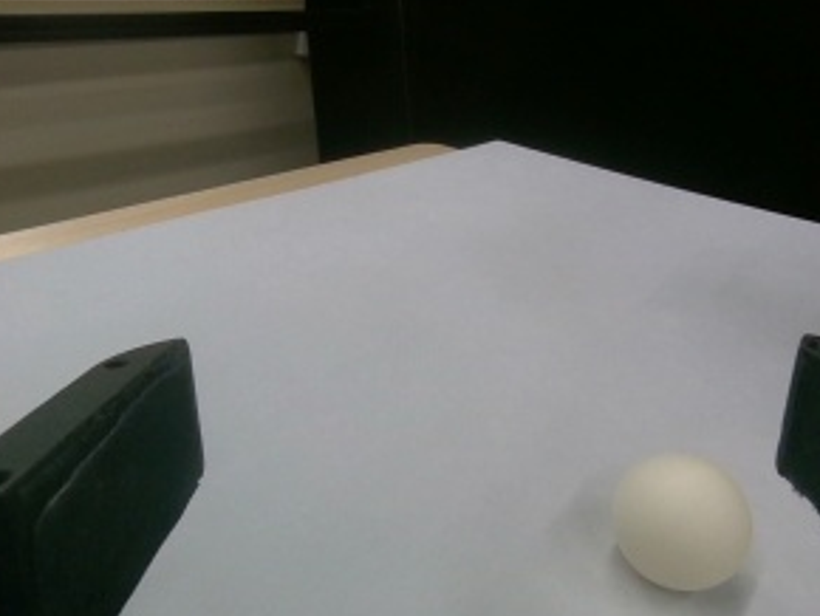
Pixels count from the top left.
- Width across the egg near (x=682, y=524), please. (Unit: cm)
- 4 cm
- In this picture, how far from the camera is the egg near (x=682, y=524), in cm?
- 18 cm
